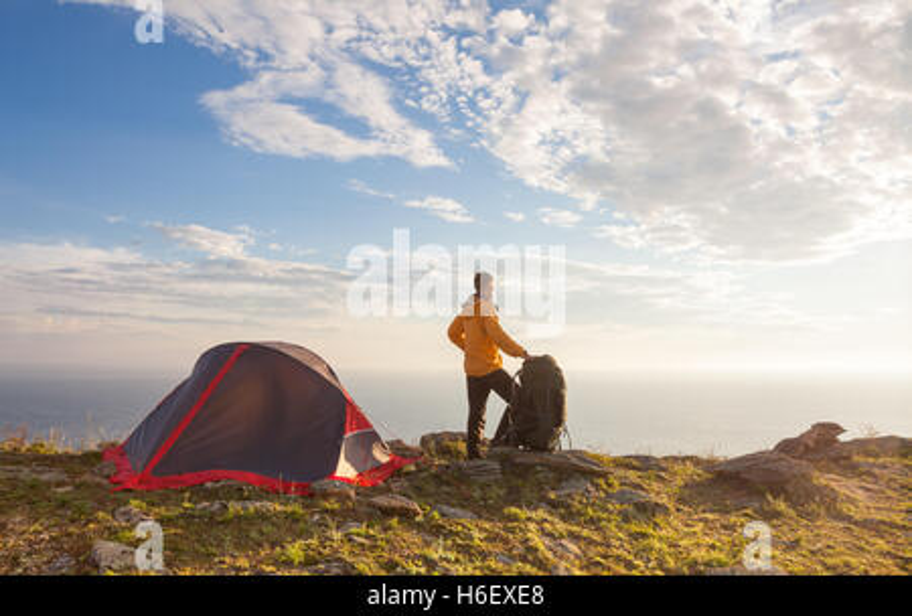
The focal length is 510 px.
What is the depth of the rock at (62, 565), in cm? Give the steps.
Endpoints: (45, 568), (75, 566)
Physical span ≈ 29.6 cm
Span in pixels = √((75 − 45)² + (568 − 566)²) = 30 px
Distance = focal length × physical span / span in pixels = 510 × 29.6 / 30 = 503.2 cm
